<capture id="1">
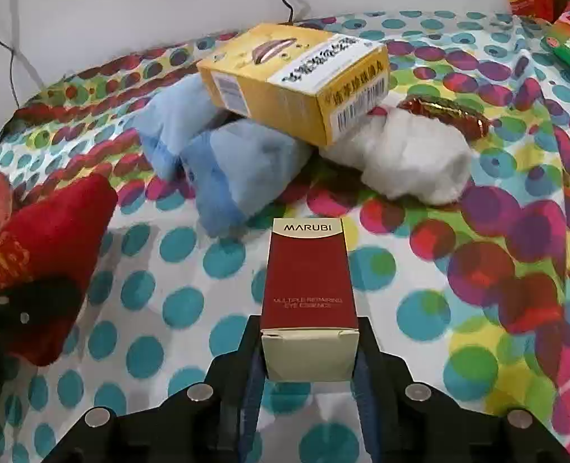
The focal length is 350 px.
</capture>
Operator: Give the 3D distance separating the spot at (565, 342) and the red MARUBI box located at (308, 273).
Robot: 11.9 cm
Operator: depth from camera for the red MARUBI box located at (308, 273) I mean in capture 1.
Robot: 10.9 cm
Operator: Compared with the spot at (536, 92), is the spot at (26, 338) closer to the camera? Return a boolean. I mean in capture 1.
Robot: True
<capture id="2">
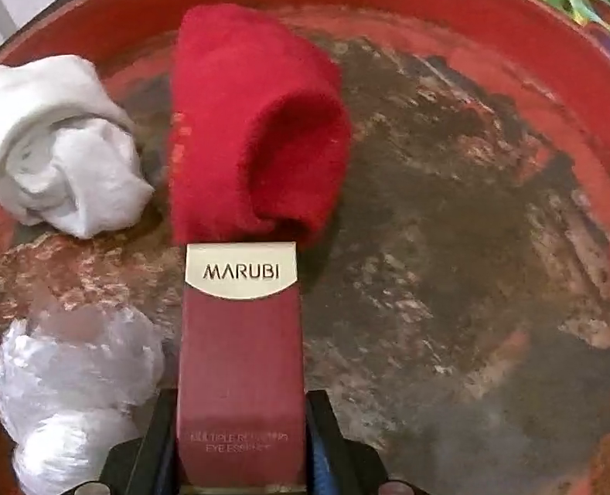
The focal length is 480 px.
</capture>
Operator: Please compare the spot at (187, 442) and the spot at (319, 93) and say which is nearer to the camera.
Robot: The spot at (187, 442)
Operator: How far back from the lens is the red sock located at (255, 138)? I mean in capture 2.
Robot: 11.1 cm
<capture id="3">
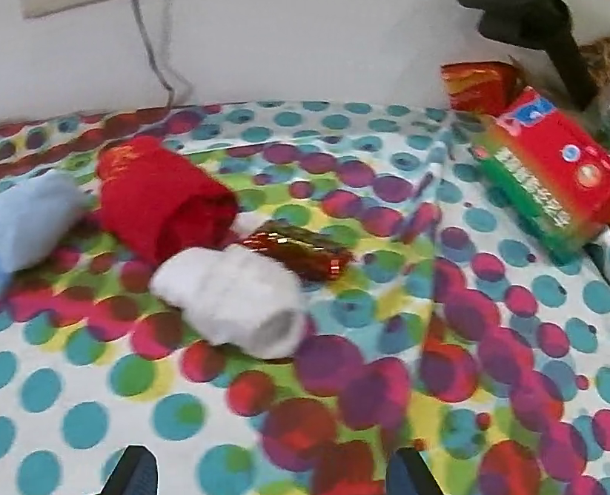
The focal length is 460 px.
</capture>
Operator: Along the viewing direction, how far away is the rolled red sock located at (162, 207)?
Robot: 20.8 cm
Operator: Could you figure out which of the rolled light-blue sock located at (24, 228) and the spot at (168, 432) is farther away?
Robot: The rolled light-blue sock located at (24, 228)
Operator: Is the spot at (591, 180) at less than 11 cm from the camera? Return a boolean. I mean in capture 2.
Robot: False
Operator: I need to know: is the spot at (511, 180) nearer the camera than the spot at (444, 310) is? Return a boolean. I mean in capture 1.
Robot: False
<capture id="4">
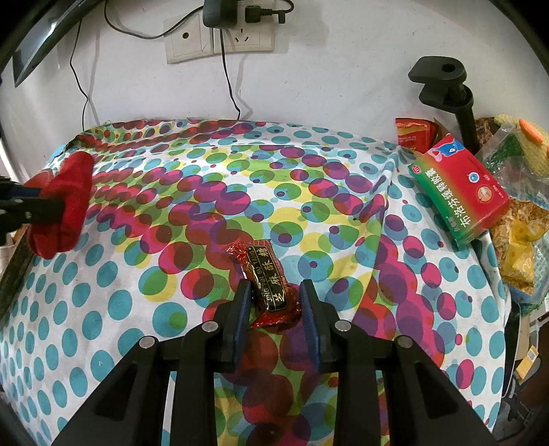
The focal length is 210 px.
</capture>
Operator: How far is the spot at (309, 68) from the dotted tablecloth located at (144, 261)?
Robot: 27.3 cm
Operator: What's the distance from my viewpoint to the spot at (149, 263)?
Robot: 13.9 cm
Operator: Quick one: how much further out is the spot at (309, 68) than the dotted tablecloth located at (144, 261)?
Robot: 6.1 cm
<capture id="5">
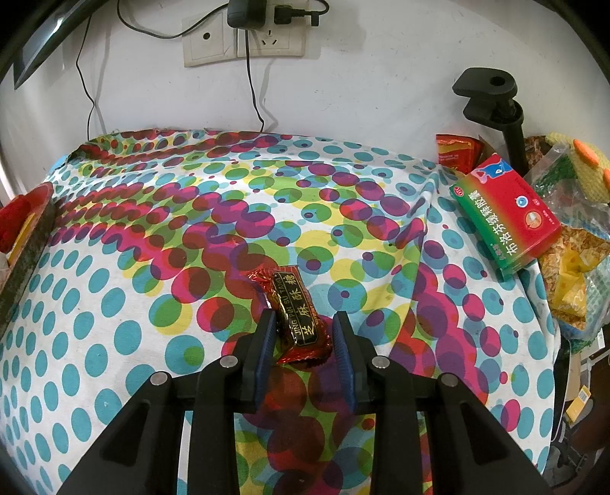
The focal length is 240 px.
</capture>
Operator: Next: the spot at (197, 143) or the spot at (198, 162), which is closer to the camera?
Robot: The spot at (198, 162)
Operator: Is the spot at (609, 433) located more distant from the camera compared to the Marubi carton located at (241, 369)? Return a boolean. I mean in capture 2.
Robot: True
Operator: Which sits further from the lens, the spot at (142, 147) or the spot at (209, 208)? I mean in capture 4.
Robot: The spot at (142, 147)
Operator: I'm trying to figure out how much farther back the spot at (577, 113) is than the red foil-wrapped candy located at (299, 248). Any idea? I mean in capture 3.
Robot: 11.8 cm
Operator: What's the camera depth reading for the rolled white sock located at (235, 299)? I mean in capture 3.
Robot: 17.9 cm
